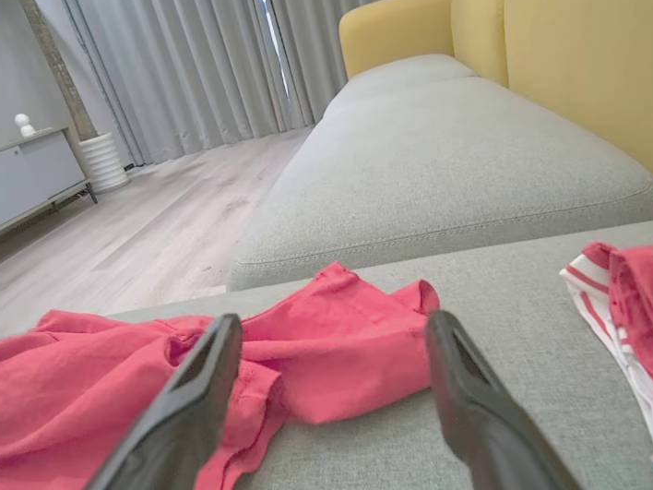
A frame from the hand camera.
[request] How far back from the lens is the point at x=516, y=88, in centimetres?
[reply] Somewhere near 132.5 centimetres.
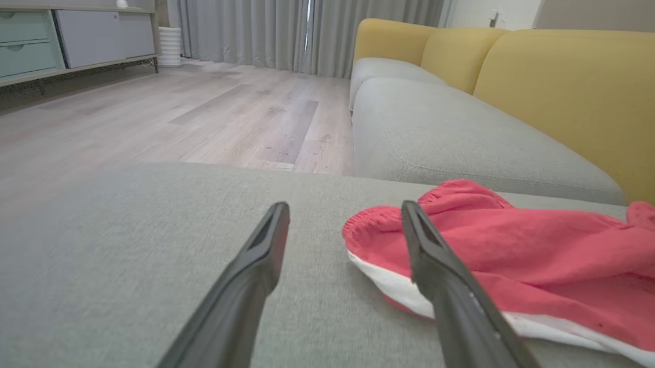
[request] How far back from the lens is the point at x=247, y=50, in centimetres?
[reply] Somewhere near 338.4 centimetres.
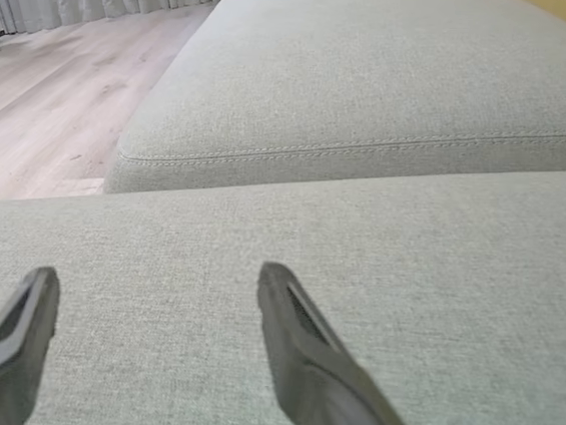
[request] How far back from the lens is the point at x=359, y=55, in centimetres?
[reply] Somewhere near 58.9 centimetres.
